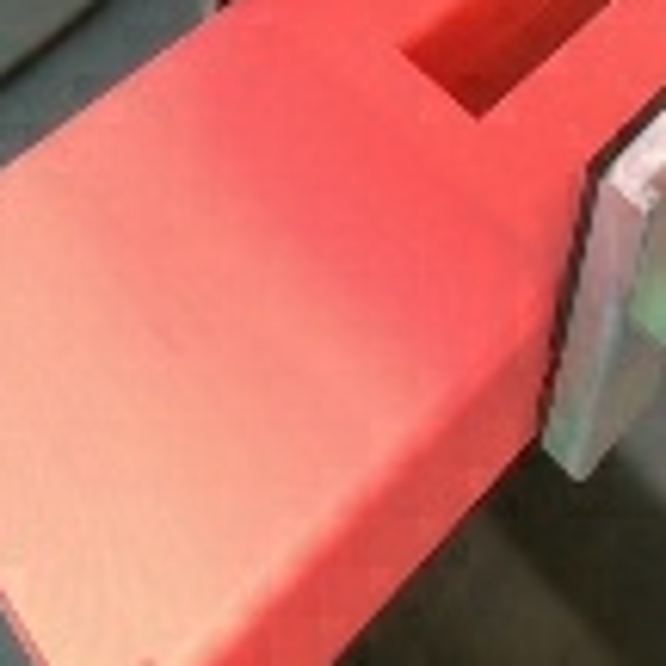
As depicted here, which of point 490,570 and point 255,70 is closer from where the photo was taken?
point 255,70

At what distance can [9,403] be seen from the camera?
0.12 m

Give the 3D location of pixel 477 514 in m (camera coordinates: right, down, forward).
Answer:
(0.047, 0.045, 0.314)

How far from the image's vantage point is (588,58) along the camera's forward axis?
15.0cm

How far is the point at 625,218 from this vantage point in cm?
11.0

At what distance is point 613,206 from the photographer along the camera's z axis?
0.364 feet

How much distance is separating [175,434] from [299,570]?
0.065ft

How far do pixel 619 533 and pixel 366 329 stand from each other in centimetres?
18.9

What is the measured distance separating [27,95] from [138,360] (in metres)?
0.32

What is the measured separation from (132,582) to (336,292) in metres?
0.04

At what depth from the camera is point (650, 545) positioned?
0.28 m

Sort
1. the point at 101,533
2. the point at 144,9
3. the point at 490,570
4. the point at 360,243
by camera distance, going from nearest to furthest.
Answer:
the point at 101,533, the point at 360,243, the point at 490,570, the point at 144,9

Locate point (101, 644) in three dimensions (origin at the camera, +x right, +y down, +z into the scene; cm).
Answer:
(-2.5, 2.5, 10.3)

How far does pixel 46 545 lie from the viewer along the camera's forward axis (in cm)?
10.9

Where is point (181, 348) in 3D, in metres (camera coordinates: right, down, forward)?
(-0.019, 0.002, 0.123)

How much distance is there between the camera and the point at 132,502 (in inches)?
4.39

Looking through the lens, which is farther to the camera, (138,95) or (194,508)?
(138,95)

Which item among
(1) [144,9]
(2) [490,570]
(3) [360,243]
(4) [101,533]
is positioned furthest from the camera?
(1) [144,9]

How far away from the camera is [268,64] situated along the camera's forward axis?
0.15 metres

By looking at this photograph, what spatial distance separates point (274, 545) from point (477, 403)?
31 mm

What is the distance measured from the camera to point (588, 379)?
124 millimetres

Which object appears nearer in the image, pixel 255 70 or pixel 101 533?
pixel 101 533
